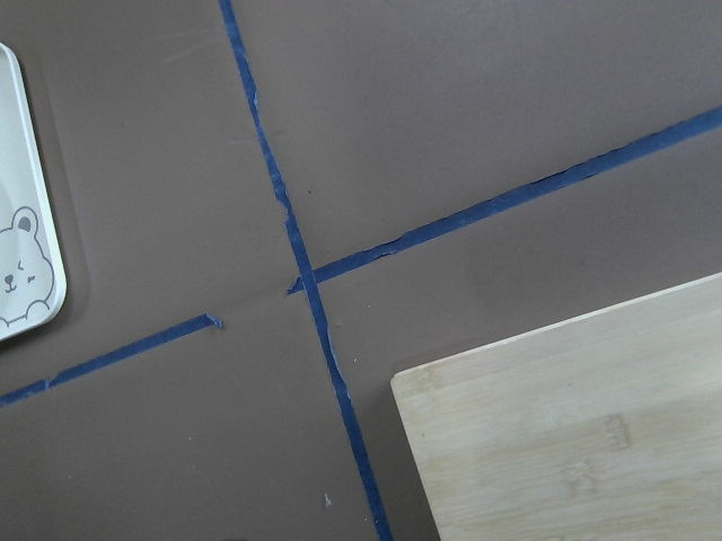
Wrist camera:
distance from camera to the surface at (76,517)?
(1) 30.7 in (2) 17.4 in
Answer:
2
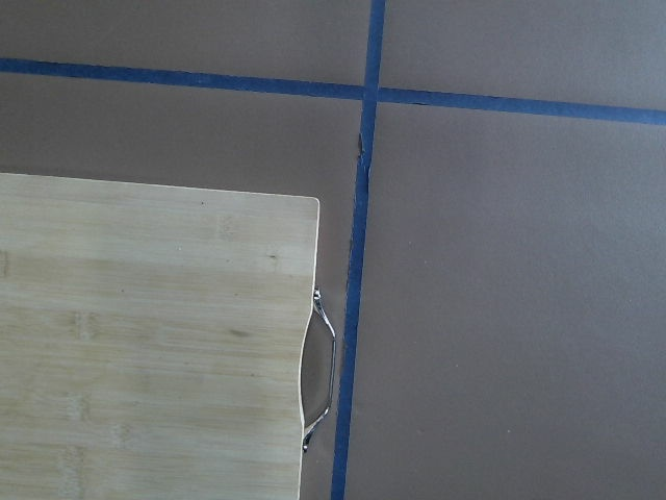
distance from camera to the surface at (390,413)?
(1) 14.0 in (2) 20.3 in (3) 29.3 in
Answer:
1
